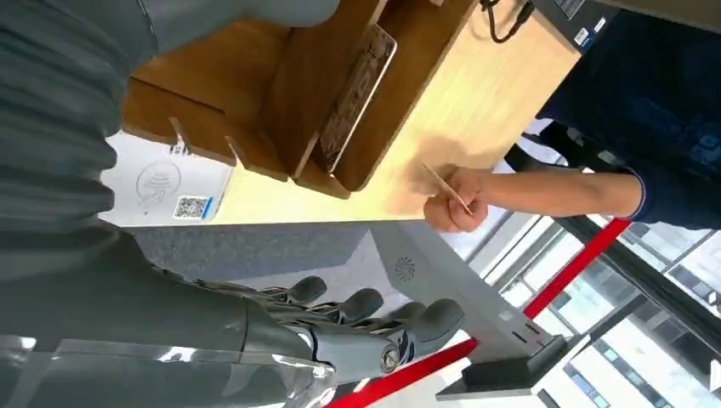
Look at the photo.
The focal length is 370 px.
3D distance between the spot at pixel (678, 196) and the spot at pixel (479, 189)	31.4 centimetres
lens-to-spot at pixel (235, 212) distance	33.9 centimetres
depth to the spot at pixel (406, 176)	46.8 centimetres
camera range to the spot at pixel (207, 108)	19.4 centimetres
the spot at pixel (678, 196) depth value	54.3 centimetres
